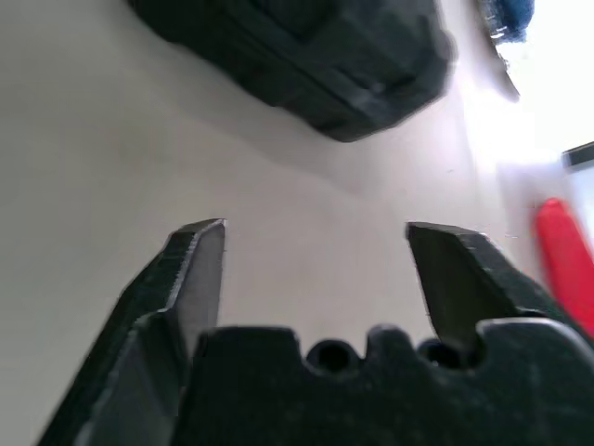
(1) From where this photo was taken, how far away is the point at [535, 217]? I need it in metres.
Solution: Depth: 0.420 metres.
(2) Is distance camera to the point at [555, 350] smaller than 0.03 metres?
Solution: No
